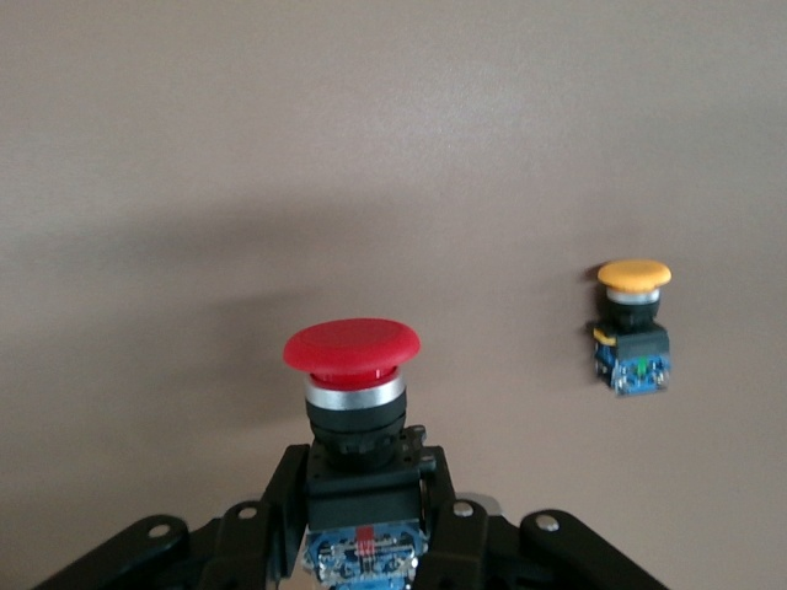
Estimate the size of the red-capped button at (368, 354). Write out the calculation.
Actual span: about 3.6 cm
Edges: (284, 354), (415, 354)
Apparent span = 415 - 284 = 131 px
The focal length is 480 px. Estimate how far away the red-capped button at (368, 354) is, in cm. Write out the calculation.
Distance = focal length * actual span / apparent span = 480 * 3.6 / 131 = 13.2 cm
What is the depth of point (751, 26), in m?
0.263
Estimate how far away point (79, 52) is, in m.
0.243
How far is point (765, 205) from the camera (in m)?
0.290
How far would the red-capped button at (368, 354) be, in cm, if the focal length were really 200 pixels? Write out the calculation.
Distance = focal length * actual span / apparent span = 200 * 3.6 / 131 = 5.5 cm
